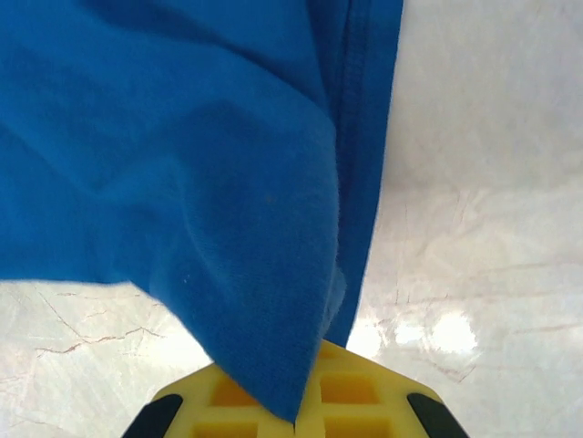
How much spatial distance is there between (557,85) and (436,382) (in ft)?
0.40

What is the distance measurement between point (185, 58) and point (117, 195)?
0.06 meters

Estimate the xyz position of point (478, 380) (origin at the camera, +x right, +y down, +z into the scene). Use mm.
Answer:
(79, 66, 146)

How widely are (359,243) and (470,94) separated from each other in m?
0.07

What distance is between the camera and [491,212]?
0.13 metres

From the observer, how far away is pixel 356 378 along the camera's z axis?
7.0 centimetres

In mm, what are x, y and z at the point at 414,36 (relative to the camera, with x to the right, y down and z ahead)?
(43, -62, 121)

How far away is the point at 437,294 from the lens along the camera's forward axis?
141 millimetres

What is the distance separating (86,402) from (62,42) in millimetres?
179

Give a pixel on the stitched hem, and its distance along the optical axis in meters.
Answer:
(365,138), 0.130 meters

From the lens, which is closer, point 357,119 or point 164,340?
point 357,119

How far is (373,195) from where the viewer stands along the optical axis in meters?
0.13

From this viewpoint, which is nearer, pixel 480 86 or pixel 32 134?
pixel 480 86

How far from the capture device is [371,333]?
0.15 metres

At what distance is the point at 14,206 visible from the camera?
0.17m

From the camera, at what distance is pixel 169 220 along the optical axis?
0.474 feet

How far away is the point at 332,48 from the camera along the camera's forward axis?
126 mm

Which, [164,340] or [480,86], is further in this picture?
[164,340]
